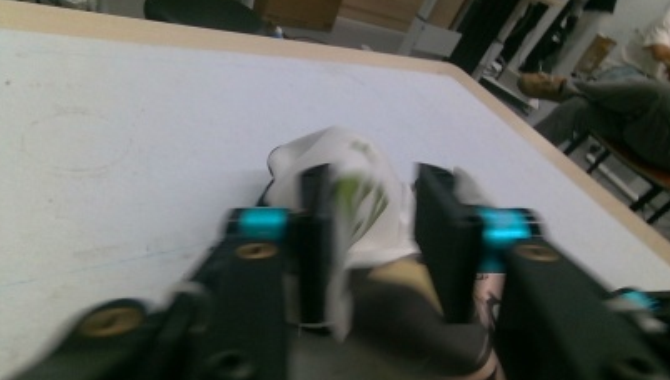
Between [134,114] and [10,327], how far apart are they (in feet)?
0.47

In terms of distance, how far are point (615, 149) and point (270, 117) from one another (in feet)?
5.29

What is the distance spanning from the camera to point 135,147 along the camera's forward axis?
0.22 meters

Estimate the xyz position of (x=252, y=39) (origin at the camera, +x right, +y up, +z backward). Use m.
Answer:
(-0.088, 0.162, -0.389)

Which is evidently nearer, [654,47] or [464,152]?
[464,152]

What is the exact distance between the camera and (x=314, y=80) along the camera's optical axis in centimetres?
36.3

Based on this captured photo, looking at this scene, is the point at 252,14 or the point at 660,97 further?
the point at 660,97

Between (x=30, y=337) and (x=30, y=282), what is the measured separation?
24mm

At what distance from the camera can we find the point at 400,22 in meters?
3.00

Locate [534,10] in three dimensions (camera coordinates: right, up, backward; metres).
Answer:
(1.522, 1.369, -2.719)

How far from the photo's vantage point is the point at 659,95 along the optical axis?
124.9 centimetres

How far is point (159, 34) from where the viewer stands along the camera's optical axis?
0.33 metres

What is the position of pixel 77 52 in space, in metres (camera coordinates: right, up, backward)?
(-0.184, 0.098, -0.260)

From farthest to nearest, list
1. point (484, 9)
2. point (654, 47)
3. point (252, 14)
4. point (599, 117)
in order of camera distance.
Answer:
point (654, 47) → point (599, 117) → point (484, 9) → point (252, 14)

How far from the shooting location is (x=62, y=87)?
0.23m

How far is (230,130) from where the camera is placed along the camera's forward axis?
260 millimetres

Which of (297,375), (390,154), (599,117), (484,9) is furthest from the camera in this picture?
(599,117)

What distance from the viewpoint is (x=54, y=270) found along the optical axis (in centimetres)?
15.2

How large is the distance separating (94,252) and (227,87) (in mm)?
176

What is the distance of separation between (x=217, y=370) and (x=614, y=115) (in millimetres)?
1748

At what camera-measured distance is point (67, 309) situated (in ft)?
0.47

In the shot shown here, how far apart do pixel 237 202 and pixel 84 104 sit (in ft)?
0.38

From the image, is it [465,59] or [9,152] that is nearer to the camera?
[9,152]
